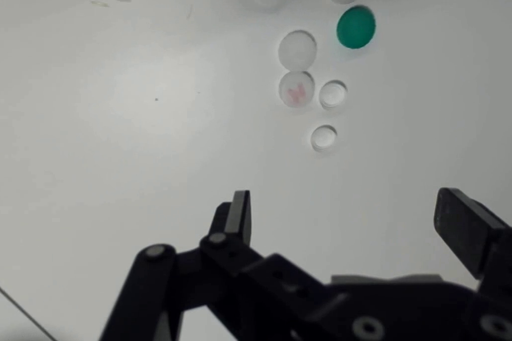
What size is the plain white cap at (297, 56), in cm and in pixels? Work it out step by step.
Physical size ≈ 4.2 cm
Edges: (297, 30), (297, 71)
Size in the image = 71 - 30 = 41 px
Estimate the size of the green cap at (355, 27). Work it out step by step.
Physical size ≈ 4.1 cm
Edges: (337, 27), (375, 27)
Size in the image = 375 - 337 = 38 px
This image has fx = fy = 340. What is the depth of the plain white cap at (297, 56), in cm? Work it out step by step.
Depth = focal length * physical size / size in the image = 340 * 4.2 / 41 = 34.8 cm
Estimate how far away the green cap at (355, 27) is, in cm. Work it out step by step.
Depth = focal length * physical size / size in the image = 340 * 4.1 / 38 = 36.7 cm
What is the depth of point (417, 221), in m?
0.515
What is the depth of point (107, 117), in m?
0.362
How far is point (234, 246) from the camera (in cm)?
11.0
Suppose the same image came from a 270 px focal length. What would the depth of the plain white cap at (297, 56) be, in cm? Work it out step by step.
Depth = focal length * physical size / size in the image = 270 * 4.2 / 41 = 27.7 cm
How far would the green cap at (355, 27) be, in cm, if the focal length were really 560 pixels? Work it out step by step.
Depth = focal length * physical size / size in the image = 560 * 4.1 / 38 = 60.4 cm
